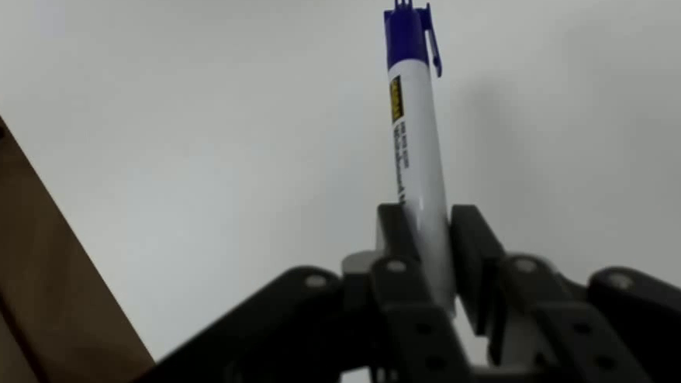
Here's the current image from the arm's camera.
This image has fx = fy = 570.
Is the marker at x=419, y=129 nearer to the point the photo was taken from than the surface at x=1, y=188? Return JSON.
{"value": true}
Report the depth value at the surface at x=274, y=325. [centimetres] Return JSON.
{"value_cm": 10.6}
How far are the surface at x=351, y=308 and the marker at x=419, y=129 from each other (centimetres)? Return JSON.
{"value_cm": 7.8}
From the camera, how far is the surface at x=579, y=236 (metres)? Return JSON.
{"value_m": 0.310}
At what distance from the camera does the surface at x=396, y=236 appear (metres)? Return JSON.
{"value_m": 0.148}
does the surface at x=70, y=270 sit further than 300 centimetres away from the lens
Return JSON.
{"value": false}
